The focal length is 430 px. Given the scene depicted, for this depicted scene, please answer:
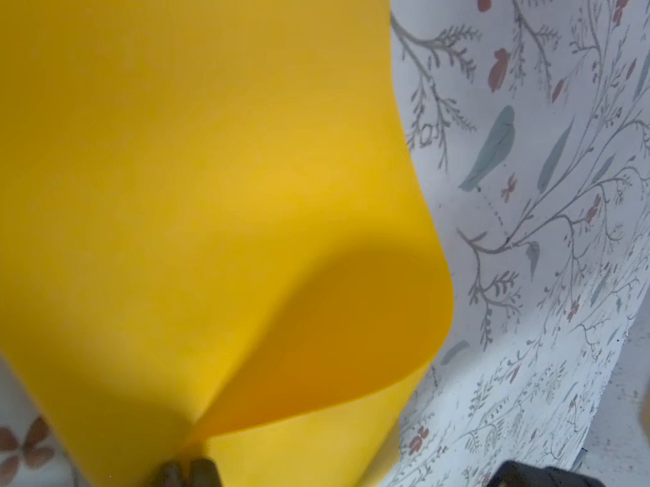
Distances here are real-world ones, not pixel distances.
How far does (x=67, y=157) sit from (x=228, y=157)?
30 millimetres

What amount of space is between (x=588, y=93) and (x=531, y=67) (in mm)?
64

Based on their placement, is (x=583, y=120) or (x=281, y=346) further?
(x=583, y=120)

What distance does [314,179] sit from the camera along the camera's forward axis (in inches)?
3.81

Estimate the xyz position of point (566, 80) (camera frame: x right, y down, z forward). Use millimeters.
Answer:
(85, -58, 195)

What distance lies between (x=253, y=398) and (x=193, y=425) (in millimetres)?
15

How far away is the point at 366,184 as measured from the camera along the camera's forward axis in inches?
4.40

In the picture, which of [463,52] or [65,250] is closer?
[65,250]

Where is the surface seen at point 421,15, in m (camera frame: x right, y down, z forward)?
(0.021, -0.050, 0.111)

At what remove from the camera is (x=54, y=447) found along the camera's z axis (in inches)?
2.57

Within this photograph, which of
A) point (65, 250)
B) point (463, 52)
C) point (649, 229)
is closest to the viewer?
point (65, 250)

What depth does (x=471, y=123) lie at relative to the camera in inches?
5.82

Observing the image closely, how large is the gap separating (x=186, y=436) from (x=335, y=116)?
0.072 metres

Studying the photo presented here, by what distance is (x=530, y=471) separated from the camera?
146mm

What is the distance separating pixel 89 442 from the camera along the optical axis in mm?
69

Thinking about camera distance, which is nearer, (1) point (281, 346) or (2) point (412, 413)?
(1) point (281, 346)

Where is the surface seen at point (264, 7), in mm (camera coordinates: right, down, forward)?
(-11, -38, 74)

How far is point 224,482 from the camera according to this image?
0.097 metres

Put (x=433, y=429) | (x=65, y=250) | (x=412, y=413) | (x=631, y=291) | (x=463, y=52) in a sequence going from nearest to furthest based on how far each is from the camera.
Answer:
(x=65, y=250), (x=463, y=52), (x=412, y=413), (x=433, y=429), (x=631, y=291)

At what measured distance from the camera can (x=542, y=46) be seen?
16.9 cm

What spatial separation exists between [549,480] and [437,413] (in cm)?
6.6

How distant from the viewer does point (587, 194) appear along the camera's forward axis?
27.0 cm
